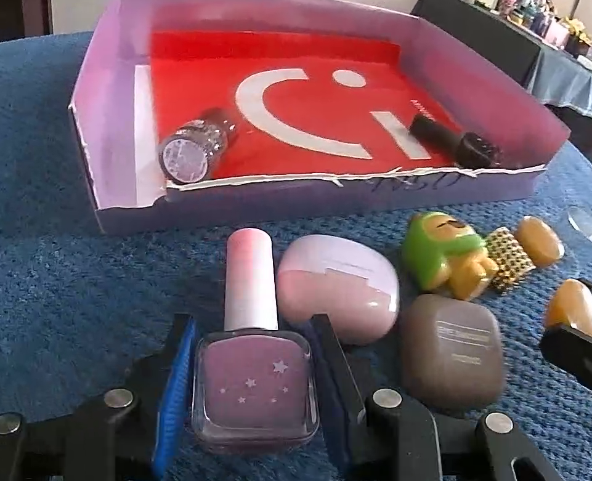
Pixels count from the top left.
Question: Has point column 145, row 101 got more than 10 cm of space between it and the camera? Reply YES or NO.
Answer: YES.

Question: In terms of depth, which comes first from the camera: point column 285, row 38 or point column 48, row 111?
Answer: Point column 48, row 111.

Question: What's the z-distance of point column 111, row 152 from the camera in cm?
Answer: About 19.9 cm.

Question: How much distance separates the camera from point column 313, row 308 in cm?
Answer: About 13.8 cm.

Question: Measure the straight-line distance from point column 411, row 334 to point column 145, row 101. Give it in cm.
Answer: About 22.9 cm.

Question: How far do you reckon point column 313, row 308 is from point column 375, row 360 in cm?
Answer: About 3.8 cm.

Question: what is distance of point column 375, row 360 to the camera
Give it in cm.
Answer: About 14.9 cm.

